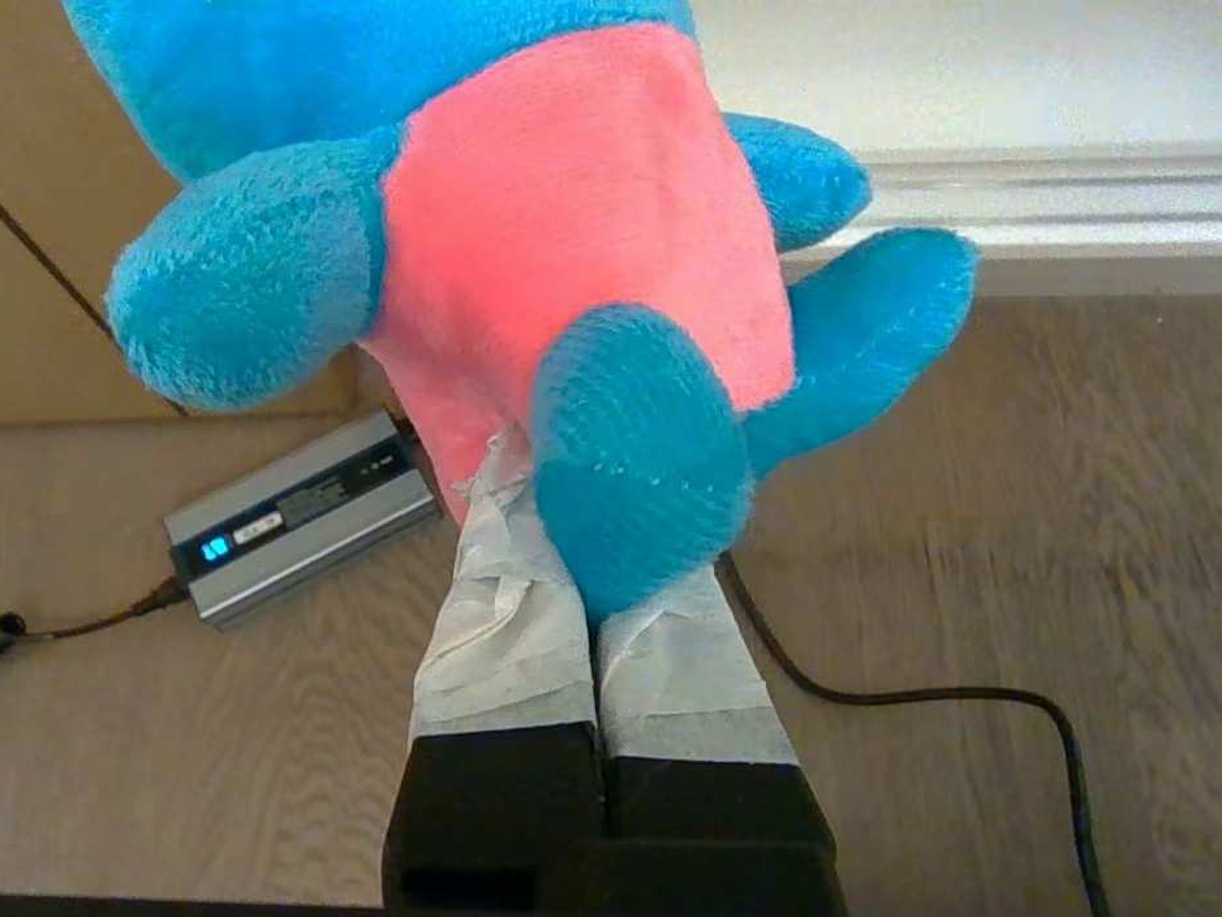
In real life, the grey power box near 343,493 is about 21.1cm long.
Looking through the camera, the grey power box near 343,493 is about 70.5cm away.
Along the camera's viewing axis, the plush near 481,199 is 12.7cm out.
